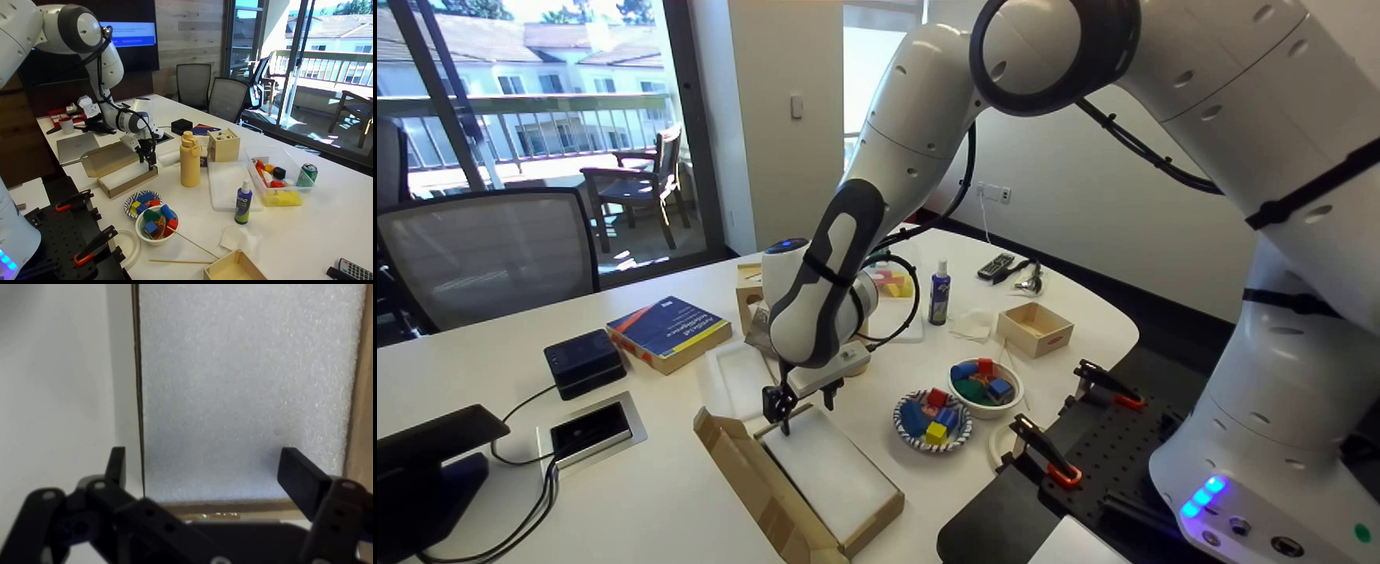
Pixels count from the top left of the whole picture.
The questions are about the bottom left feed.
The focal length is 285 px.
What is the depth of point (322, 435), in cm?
20.6
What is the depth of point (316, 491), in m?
0.13
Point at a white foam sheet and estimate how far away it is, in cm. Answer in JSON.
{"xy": [247, 393], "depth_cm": 20.0}
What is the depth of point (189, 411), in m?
0.20
